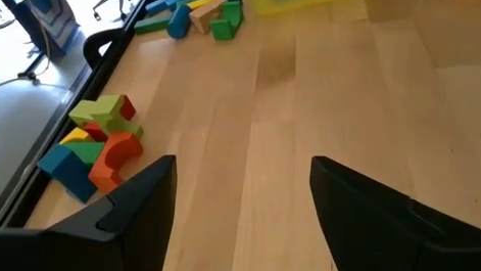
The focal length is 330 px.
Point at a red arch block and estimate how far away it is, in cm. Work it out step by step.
Pixel: (124, 148)
Edge pixels: (97, 188), (131, 134)
Apparent span = √((131 − 97)² + (188 − 134)²) = 64 px
Actual span ≈ 6.6 cm
Depth = focal length × actual span ÷ apparent span = 330 × 6.6 ÷ 64 = 34.0 cm
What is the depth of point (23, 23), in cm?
265.4
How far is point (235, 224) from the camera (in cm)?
28.5
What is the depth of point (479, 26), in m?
0.357
